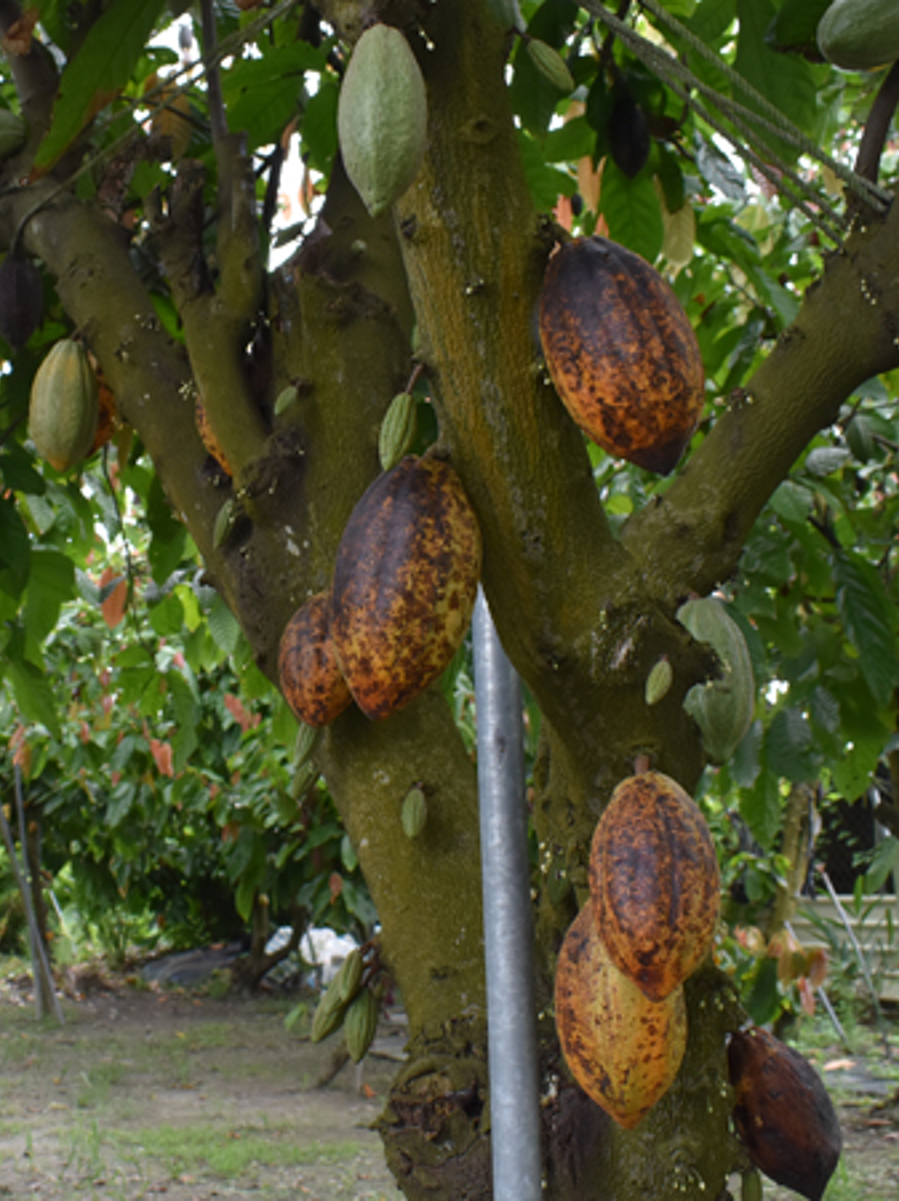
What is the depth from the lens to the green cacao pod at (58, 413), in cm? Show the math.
Edges: (63, 338), (62, 472)
Real size across the line of sight ≈ 13.4 cm
Size in pixels = √((63 - 62)² + (472 - 338)²) = 134 px
Focal length ≈ 1340 px
Distance from the camera = focal length × real size / size in pixels = 1340 × 13.4 / 134 = 134.0 cm
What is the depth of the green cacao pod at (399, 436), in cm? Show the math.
Edges: (408, 392), (386, 471)
Real size across the line of sight ≈ 5.1 cm
Size in pixels = √((408 - 386)² + (471 - 392)²) = 82 px
Distance from the camera = focal length × real size / size in pixels = 1340 × 5.1 / 82 = 83.3 cm
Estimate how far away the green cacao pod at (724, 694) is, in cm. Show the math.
Edges: (710, 597), (722, 763)
Real size across the line of sight ≈ 11.1 cm
Size in pixels = √((722 - 710)² + (763 - 597)²) = 166 px
Distance from the camera = focal length × real size / size in pixels = 1340 × 11.1 / 166 = 89.6 cm
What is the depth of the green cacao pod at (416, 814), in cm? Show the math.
Edges: (414, 784), (414, 838)
Real size across the line of sight ≈ 4.2 cm
Size in pixels = 838 - 784 = 54 px
Distance from the camera = focal length × real size / size in pixels = 1340 × 4.2 / 54 = 104.2 cm
